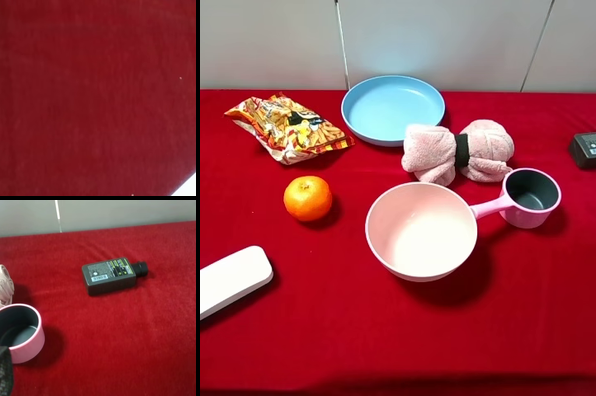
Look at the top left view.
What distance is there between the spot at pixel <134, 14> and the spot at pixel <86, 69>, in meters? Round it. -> Approximately 0.08 meters.
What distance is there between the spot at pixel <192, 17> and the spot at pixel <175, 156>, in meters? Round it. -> Approximately 0.15 meters.
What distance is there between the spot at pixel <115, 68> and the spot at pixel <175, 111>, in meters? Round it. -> Approximately 0.07 meters.
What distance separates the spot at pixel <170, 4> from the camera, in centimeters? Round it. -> I'd estimate 41 centimeters.
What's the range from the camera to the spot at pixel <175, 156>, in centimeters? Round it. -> Approximately 33 centimeters.
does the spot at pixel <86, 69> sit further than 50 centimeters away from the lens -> no
